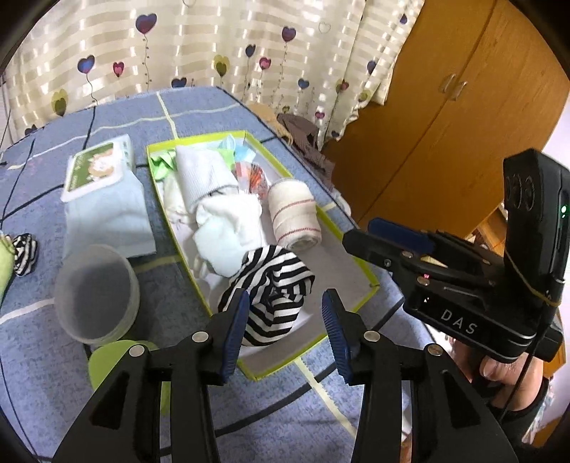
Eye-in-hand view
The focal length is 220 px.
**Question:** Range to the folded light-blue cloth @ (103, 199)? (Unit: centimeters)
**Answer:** From where the picture was taken, the folded light-blue cloth @ (103, 199) is about 12.7 centimeters away.

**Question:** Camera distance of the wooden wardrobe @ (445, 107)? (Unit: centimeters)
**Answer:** The distance between the lens and the wooden wardrobe @ (445, 107) is 53.3 centimeters.

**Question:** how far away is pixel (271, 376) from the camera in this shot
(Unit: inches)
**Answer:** Pixel (271, 376) has a depth from the camera of 6.1 inches.

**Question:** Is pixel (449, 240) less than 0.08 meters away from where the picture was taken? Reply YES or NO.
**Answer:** NO

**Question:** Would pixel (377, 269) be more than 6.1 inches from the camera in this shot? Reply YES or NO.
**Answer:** YES

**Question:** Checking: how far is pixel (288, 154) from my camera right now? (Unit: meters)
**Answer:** Pixel (288, 154) sits 0.332 meters from the camera.

